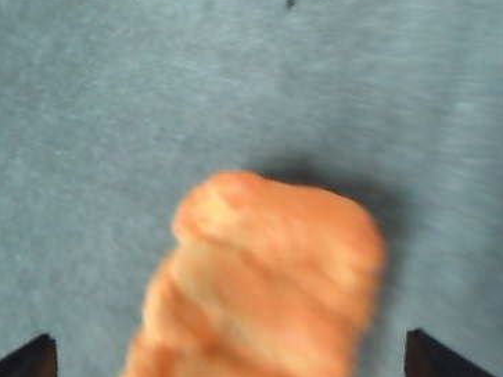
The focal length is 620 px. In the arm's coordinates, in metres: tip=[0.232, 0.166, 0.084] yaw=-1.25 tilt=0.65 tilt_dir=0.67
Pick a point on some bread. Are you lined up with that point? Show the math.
Bread: pixel (240, 351)
Spot straight below the gripper: (262, 353)
Gap right in the picture ≈ -0.005 m
Gap up in the picture ≈ 0.001 m
Picture right, in the arm's axes = (cos(yaw), sin(yaw)) = (cos(-1.25), sin(-1.25)) = (0.315, -0.949)
Picture up, in the arm's axes = (-sin(yaw), cos(yaw)) = (0.949, 0.315)
Move = gap right * picture right + gap up * picture up = -0.005 * (0.315, -0.949) + 0.001 * (0.949, 0.315) = (-0.001, 0.005) m
New position = tip + move = (0.232, 0.166) + (-0.001, 0.005) = (0.231, 0.171) m
Distance to move = sqrt((-0.001)^2 + 0.005^2) = 0.005 m
Lined up (within 0.02 m)? 0.005 < 0.02, so yes
